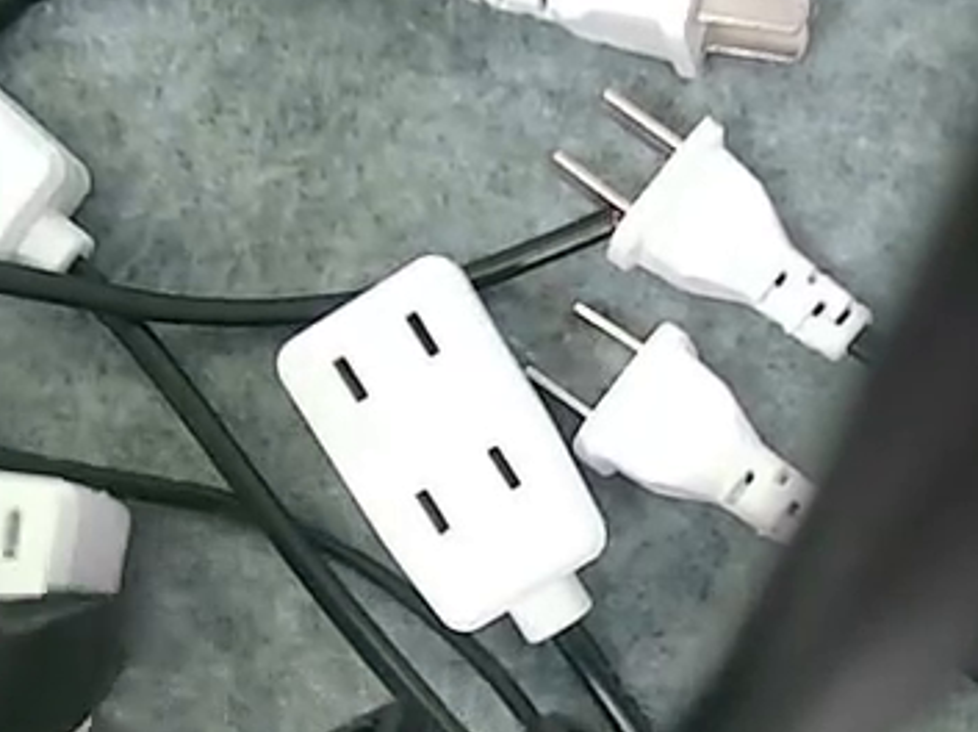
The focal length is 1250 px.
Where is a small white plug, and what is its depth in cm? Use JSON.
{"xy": [705, 228], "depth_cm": 18.4}
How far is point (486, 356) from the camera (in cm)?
17.6
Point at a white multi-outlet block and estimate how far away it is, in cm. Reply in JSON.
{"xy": [408, 384], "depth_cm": 17.7}
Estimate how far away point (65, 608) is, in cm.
17.0
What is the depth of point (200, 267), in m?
0.205
